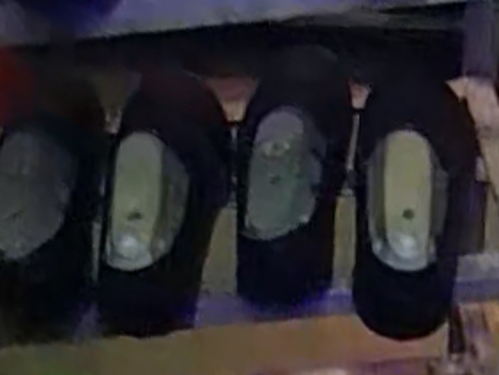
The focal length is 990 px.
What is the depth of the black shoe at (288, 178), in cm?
75.5
